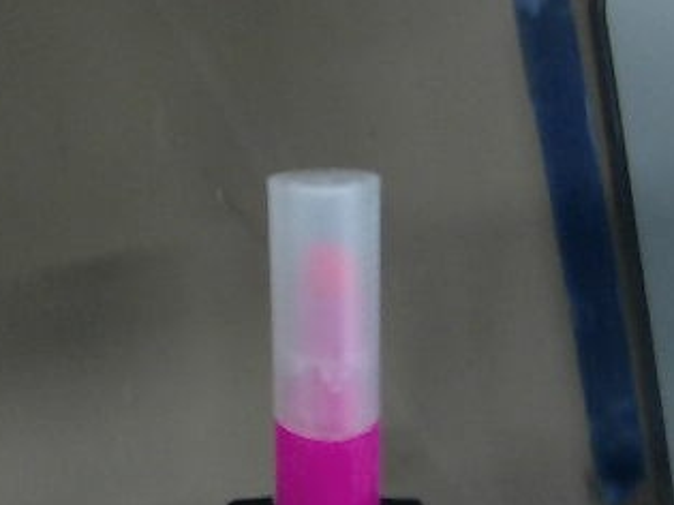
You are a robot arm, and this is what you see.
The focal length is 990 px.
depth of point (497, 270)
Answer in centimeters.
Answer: 19.8 centimeters from the camera.
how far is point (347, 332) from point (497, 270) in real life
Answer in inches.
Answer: They're about 2.5 inches apart.
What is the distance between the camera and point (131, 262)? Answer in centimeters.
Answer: It's roughly 19.3 centimeters from the lens.
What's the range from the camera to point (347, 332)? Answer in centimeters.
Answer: Roughly 14.3 centimeters.
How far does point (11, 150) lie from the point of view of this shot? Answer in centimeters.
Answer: 18.5 centimeters from the camera.
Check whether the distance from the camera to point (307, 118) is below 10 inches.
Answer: Yes.
